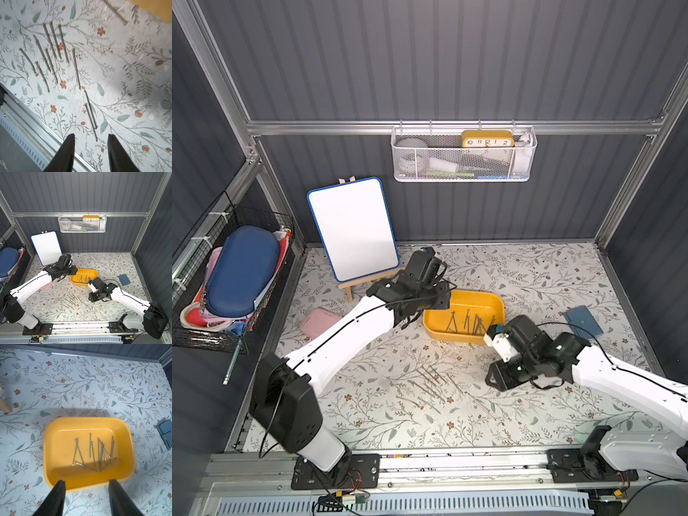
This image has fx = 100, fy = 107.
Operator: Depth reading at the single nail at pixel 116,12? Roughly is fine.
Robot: 157 mm
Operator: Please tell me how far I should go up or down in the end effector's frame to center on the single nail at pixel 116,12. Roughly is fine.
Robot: Up 116 mm
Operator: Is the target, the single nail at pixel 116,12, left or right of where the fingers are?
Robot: Right
